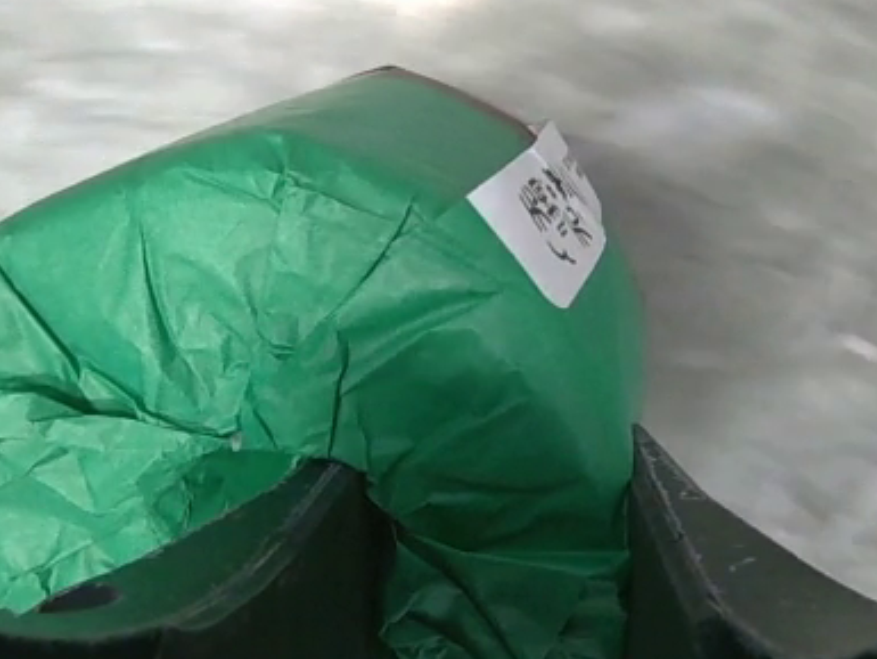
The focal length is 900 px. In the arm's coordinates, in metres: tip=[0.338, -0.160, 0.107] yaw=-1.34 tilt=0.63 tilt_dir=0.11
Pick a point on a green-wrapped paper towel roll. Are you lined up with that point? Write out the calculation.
Green-wrapped paper towel roll: at (367, 274)
Spot straight below the gripper: (503, 437)
Offset right in the picture ≈ -0.018 m
Offset up in the picture ≈ 0.033 m
Picture right, in the arm's axes = (cos(yaw), sin(yaw)) = (cos(-1.34), sin(-1.34)) = (0.229, -0.973)
Picture up, in the arm's axes = (-sin(yaw), cos(yaw)) = (0.973, 0.229)
Move = offset right × picture right + offset up × picture up = -0.018 × (0.229, -0.973) + 0.033 × (0.973, 0.229) = (0.028, 0.025) m
Goal = tip + move = (0.338, -0.160) + (0.028, 0.025) = (0.366, -0.135) m
Length of the move = √(0.028² + 0.025²) = 0.038 m
Lined up (within 0.02 m)? 0.038 ≥ 0.02, so no
